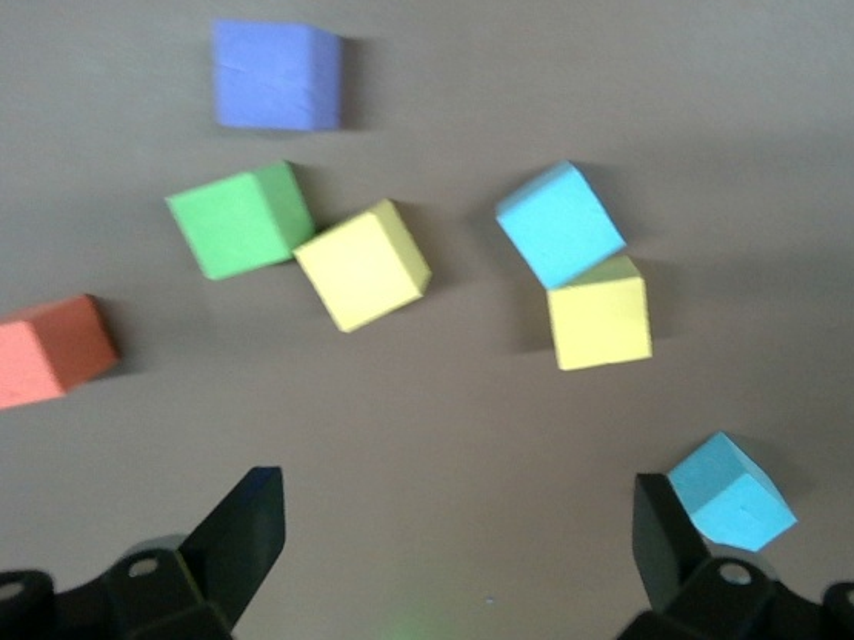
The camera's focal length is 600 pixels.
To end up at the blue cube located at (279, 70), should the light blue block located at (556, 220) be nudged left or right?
left
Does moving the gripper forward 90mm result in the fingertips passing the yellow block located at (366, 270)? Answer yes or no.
no
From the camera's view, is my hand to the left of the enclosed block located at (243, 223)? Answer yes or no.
no
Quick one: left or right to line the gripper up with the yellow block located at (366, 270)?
left
